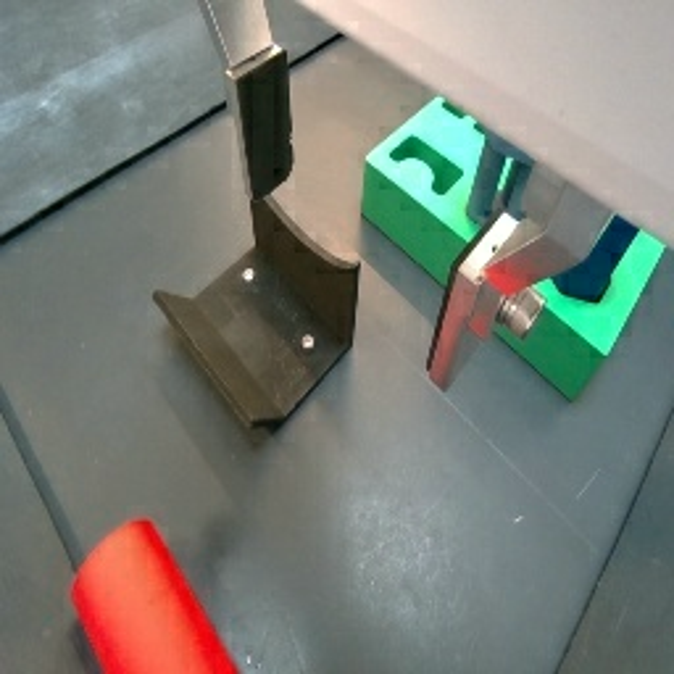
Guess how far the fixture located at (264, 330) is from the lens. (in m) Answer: Approximately 0.340 m.
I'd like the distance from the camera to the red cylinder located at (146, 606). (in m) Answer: Approximately 0.210 m.
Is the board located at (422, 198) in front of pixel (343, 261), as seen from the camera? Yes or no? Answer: No.
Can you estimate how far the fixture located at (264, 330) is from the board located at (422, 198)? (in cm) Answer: Approximately 15.9 cm.
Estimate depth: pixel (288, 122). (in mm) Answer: Approximately 160 mm.
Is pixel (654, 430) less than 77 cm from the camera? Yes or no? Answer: Yes.
